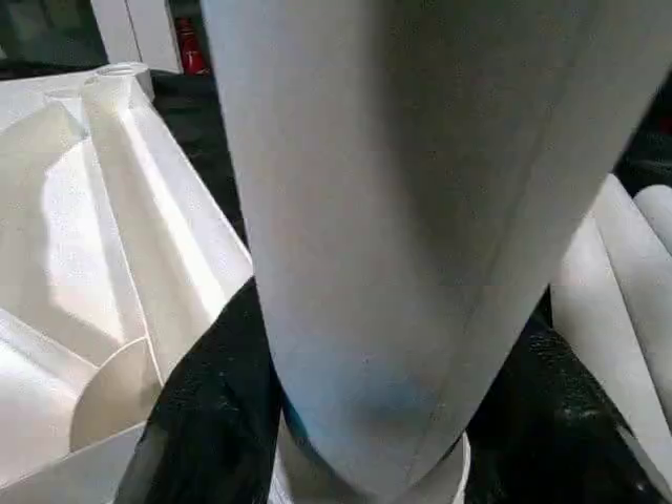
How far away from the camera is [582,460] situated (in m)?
0.06

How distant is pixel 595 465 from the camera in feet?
0.19

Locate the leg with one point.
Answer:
[421, 211]
